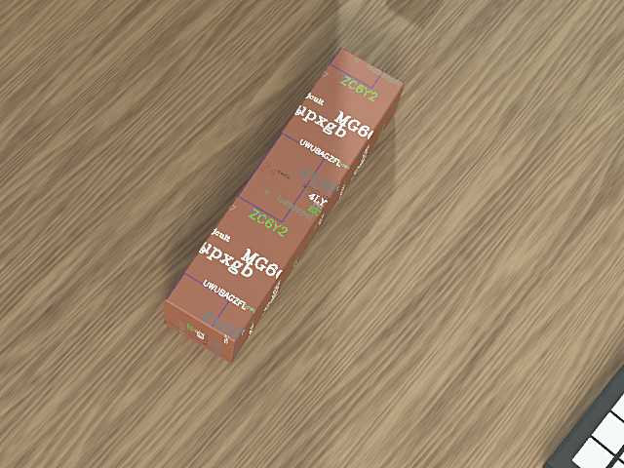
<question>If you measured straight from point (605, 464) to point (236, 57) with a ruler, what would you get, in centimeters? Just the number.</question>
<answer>32.6</answer>
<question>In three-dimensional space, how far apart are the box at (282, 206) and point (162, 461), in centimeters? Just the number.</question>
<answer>15.3</answer>
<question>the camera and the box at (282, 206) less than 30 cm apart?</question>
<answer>no</answer>
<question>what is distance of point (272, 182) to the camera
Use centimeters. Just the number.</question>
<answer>74.0</answer>
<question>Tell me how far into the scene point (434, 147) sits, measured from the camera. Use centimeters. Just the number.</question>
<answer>80.3</answer>
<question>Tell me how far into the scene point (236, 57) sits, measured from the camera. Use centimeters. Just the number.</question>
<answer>81.4</answer>
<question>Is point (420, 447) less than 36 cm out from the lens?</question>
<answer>no</answer>
